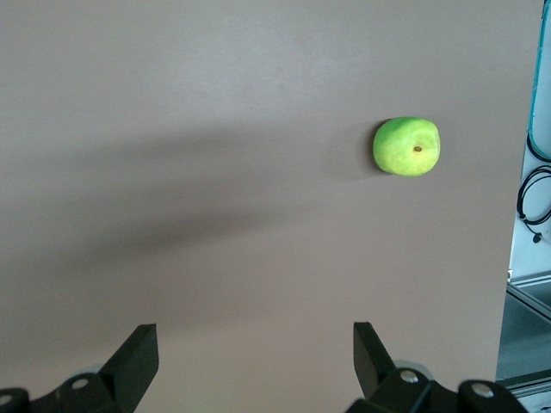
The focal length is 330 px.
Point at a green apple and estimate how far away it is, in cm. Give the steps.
Location: (406, 142)
Opposite edges: (373, 146), (439, 146)
Apparent size = 439 - 373 = 66 px
Actual size ≈ 8.2 cm
Distance = focal length * actual size / apparent size = 330 * 8.2 / 66 = 41.0 cm
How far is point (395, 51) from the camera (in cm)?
43.9
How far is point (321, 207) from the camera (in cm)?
48.5
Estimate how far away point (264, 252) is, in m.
0.491
